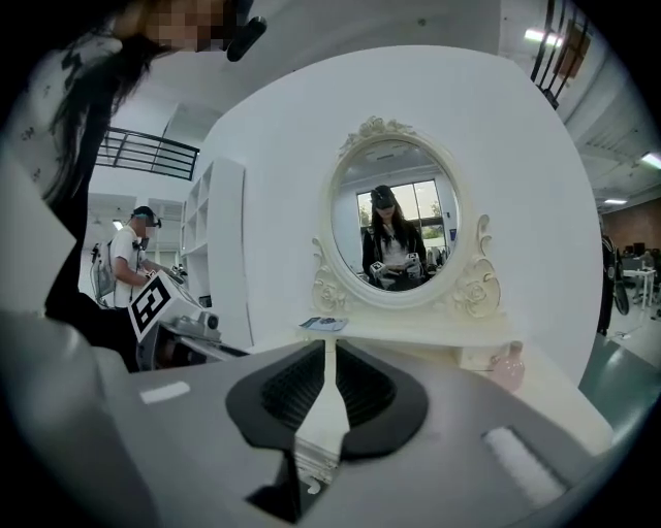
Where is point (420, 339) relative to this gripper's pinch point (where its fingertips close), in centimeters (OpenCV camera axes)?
(23.1, 14.2, 22.9)

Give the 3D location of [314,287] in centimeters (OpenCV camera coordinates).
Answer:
(-6.7, 9.8, 60.6)

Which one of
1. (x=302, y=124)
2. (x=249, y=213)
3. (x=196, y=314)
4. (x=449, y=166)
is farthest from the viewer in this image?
(x=249, y=213)

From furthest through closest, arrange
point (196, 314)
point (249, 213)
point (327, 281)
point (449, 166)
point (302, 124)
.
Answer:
point (249, 213) → point (302, 124) → point (327, 281) → point (449, 166) → point (196, 314)

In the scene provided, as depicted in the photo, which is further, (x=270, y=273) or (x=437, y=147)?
(x=270, y=273)

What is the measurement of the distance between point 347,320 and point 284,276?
38.3 centimetres

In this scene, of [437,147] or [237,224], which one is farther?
[237,224]

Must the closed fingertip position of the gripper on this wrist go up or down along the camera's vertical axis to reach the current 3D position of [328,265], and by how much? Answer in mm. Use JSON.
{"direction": "up", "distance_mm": 41}

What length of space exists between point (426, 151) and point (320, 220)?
0.45 m

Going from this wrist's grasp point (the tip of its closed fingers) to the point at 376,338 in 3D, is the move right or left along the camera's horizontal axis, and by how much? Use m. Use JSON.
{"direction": "right", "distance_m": 0.131}

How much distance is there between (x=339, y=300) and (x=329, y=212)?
335 mm

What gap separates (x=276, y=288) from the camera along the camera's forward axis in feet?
2.58

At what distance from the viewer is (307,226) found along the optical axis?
66.2 centimetres

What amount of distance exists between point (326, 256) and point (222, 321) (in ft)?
2.60

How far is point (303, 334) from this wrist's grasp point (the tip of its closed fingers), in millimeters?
452

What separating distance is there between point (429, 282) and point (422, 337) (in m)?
0.17

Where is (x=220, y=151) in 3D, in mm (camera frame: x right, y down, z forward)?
(-1311, -1321, 1374)

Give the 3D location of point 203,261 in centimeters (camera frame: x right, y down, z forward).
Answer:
(-119.9, -0.9, 122.7)

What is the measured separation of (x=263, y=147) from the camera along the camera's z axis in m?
0.86

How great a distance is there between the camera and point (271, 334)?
0.83 metres

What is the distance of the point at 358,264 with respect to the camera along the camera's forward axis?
0.56 meters

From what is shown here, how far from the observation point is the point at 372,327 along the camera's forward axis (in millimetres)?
467

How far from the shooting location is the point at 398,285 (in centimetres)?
49.0

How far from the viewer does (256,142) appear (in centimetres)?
92.5

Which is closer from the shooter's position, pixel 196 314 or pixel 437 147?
pixel 196 314

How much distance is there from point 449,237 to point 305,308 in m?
0.62

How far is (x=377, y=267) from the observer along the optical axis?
52.8 cm
